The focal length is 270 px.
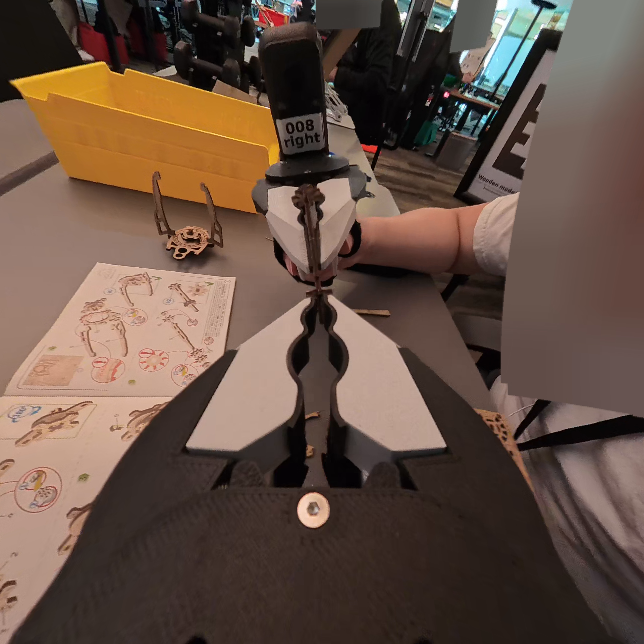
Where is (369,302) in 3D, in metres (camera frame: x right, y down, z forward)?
(0.063, -0.026, 0.357)

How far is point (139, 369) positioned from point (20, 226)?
0.245m

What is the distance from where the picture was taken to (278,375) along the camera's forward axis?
0.278 feet

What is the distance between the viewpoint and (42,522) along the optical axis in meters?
0.146

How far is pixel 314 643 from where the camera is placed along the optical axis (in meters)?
0.037

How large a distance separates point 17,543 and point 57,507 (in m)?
0.018

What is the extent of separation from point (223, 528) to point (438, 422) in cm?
5.4

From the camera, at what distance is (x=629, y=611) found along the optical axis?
238 millimetres

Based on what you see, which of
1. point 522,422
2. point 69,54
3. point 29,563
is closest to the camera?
point 29,563

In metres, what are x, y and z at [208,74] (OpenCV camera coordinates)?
(-0.337, -0.733, 0.802)

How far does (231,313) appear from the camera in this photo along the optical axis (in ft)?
0.952

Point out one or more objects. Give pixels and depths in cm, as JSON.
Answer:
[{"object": "thin wooden shaft", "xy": [310, 226], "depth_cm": 14.6}, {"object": "grey counter", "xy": [87, 223], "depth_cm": 32.8}]

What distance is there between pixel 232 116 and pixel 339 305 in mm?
547

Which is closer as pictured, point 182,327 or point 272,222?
point 272,222

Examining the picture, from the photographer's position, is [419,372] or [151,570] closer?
[151,570]

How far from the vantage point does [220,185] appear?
0.396m

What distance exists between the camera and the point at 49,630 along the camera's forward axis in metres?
0.041

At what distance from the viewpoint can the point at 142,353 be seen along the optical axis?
234mm
